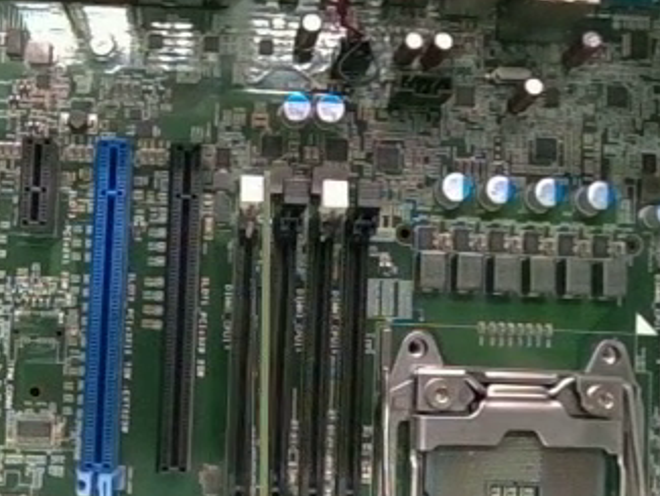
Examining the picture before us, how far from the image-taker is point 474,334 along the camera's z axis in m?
0.231

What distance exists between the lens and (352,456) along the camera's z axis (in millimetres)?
221

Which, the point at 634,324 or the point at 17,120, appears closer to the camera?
the point at 17,120

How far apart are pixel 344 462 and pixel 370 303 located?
0.146 ft

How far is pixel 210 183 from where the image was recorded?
0.225 metres

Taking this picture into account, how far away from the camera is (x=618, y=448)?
22.8 cm

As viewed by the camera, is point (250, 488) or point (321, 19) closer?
point (250, 488)

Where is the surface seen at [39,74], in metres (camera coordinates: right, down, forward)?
(-0.082, -0.049, 0.221)

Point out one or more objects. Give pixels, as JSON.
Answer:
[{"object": "ram", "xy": [265, 403]}]

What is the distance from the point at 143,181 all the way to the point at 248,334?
0.052 meters

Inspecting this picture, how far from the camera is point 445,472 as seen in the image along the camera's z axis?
223mm

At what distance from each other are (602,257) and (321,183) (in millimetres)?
83

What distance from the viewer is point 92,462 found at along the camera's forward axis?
203 millimetres

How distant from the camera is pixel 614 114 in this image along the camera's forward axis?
24.6 cm

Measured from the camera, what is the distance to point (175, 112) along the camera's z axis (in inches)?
8.91

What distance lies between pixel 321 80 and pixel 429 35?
0.033 metres

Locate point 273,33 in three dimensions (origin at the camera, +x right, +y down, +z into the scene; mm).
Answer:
(-17, -61, 233)
